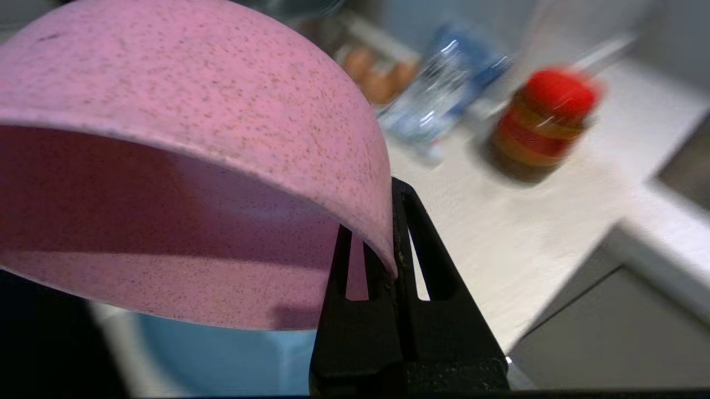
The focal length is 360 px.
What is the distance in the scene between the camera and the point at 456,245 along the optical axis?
37.7 centimetres

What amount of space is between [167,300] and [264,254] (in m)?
0.050

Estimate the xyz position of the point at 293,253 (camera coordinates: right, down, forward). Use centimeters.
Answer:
(-3.2, 2.6, 18.7)

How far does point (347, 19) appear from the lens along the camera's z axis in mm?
638

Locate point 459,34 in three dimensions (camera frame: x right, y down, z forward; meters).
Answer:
(0.146, -0.236, 0.498)

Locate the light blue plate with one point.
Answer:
[222,361]

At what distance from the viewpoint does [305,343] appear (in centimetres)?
28.5

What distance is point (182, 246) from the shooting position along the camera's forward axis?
17.7 centimetres

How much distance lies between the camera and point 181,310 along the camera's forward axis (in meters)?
0.171

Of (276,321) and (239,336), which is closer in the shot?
(276,321)

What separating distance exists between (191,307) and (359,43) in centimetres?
53.8

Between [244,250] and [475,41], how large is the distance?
45.5 centimetres

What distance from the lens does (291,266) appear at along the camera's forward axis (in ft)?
0.613

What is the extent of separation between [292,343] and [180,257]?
0.463 feet

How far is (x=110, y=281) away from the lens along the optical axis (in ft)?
0.512

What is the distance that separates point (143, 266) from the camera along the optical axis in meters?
0.167

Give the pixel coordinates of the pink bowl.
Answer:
[183,128]
